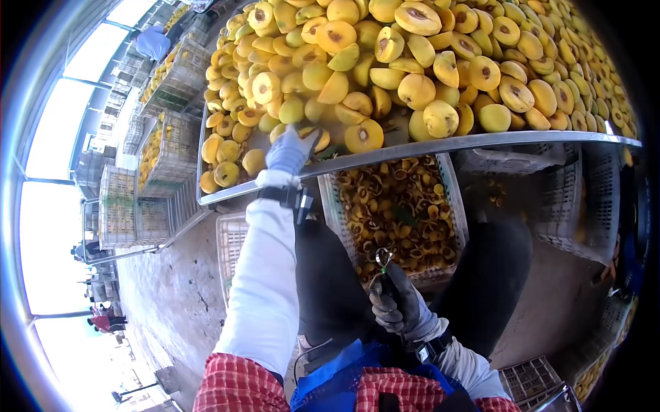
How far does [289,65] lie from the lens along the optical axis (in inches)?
14.90

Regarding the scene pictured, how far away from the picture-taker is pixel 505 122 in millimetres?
244

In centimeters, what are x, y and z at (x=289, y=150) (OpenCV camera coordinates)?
(-6.5, -10.5, 33.7)

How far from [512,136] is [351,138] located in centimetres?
31.0

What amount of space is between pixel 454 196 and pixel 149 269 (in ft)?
9.51

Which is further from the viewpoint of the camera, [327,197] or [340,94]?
[327,197]

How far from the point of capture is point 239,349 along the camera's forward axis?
18.4cm

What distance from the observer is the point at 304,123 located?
45.8 cm

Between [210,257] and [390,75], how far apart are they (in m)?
1.38

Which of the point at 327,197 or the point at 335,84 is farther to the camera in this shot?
the point at 327,197

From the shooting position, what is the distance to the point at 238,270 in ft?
0.94

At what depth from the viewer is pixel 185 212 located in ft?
3.55

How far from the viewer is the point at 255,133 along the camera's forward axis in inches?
20.86

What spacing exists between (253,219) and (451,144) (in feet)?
1.11

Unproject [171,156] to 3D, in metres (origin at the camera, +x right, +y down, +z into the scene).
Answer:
(-0.792, -0.289, 0.822)

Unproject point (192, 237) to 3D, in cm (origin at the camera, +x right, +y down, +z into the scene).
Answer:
(-96.5, 17.3, 127.3)

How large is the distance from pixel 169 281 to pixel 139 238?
0.84 metres

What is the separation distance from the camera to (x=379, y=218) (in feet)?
2.05

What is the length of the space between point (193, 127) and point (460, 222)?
1321 mm

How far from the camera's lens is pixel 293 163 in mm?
333
